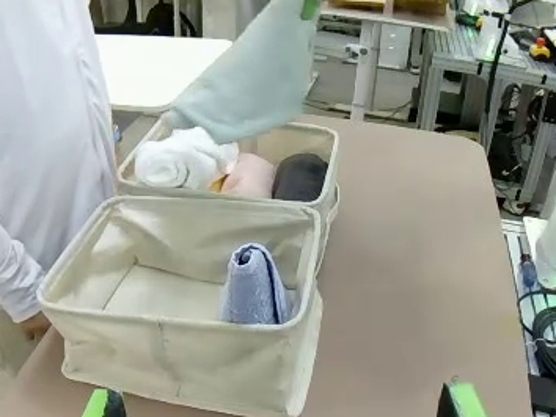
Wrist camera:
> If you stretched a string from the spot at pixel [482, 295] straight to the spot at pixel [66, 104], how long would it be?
approximately 65.6 cm
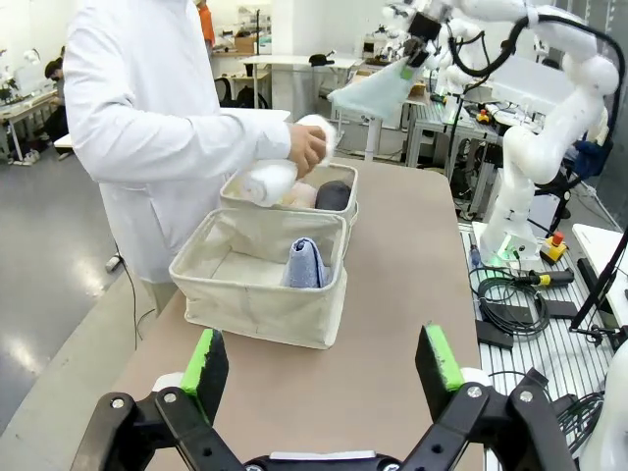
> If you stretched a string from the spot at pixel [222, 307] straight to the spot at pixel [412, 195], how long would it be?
approximately 68.5 cm
